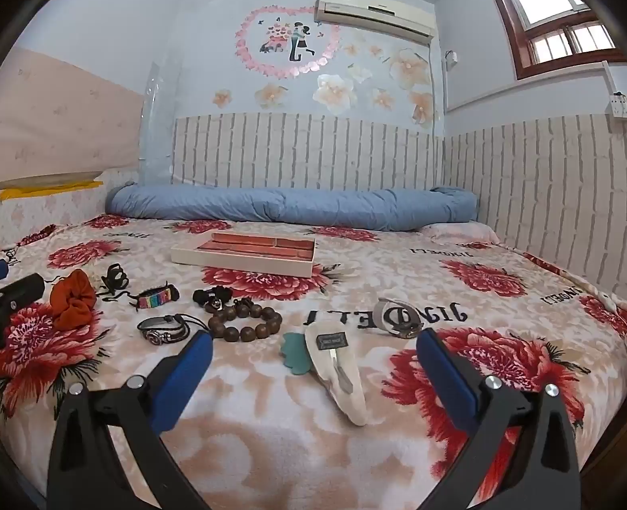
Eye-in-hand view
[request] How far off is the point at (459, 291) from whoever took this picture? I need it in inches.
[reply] ~18.6 inches
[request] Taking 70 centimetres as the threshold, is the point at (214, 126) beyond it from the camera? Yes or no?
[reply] yes
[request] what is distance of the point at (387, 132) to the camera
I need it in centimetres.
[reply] ~142.2 centimetres
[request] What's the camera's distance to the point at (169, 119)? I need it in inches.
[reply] ~50.0 inches
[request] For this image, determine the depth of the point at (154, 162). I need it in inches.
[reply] ~52.4 inches
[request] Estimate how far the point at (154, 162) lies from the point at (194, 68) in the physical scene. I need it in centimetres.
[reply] ~71.7 centimetres
